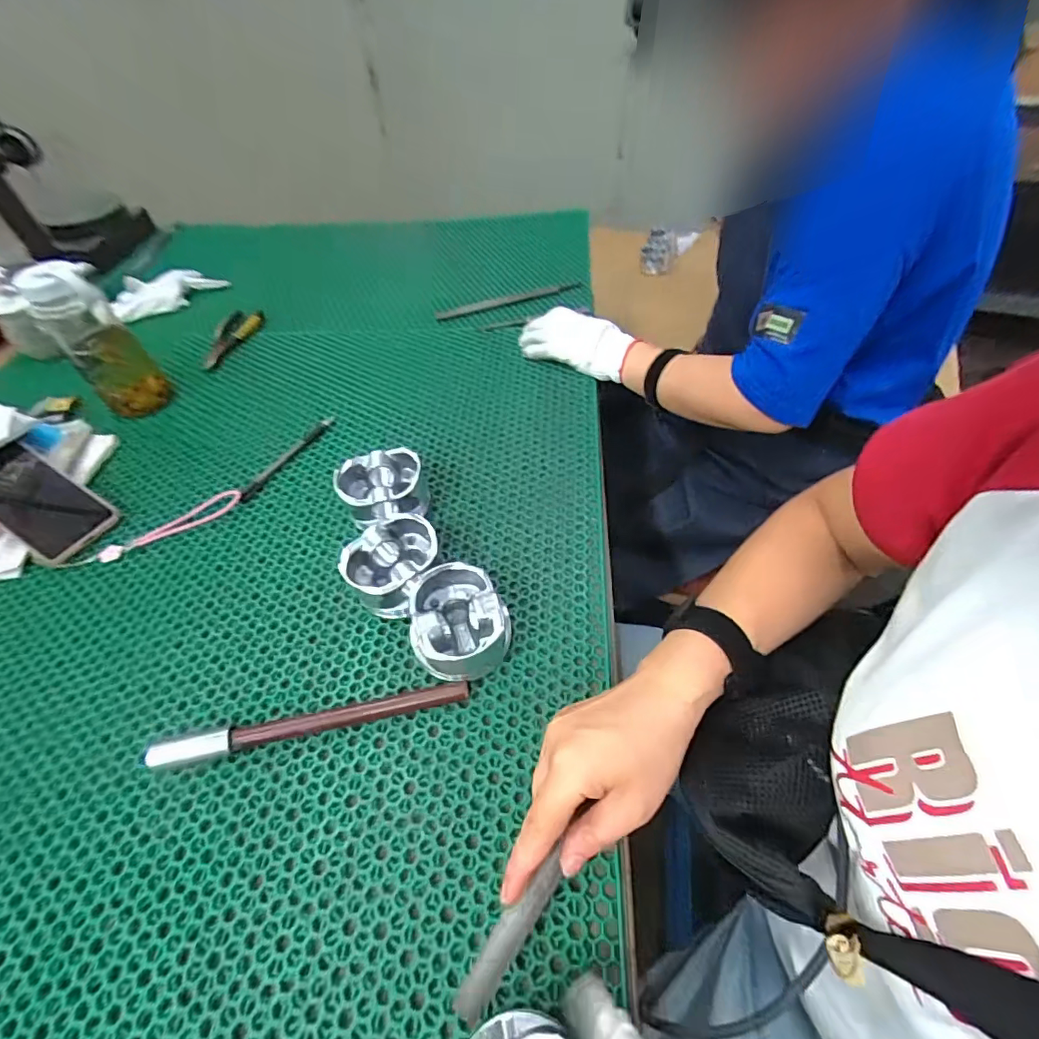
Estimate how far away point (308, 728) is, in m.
0.388
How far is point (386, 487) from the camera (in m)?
0.489
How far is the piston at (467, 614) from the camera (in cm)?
42.1
